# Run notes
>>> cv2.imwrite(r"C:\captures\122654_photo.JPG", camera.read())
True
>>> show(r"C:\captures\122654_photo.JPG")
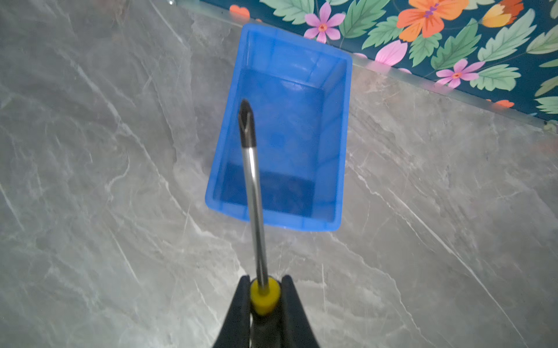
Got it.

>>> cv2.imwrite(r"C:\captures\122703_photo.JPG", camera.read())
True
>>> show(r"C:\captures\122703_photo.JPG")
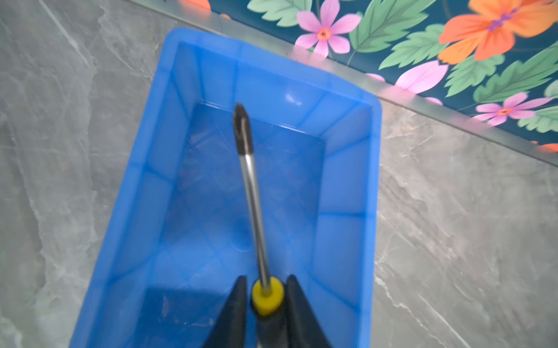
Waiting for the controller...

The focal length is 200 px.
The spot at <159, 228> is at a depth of 13.4 centimeters.
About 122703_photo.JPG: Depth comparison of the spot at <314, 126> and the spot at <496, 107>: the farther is the spot at <496, 107>.
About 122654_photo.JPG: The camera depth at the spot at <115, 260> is 20.8 centimeters.
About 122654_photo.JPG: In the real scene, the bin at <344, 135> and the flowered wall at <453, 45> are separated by 26.7 centimeters, point to point.
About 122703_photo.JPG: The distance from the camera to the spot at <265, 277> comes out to 7.8 centimeters.
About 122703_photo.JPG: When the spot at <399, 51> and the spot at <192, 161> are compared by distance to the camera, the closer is the spot at <192, 161>.
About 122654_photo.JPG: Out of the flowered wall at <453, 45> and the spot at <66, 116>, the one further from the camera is the flowered wall at <453, 45>.
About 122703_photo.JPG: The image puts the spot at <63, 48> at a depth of 15.1 centimeters.
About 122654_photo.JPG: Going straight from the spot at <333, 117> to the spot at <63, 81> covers 33.2 centimeters.
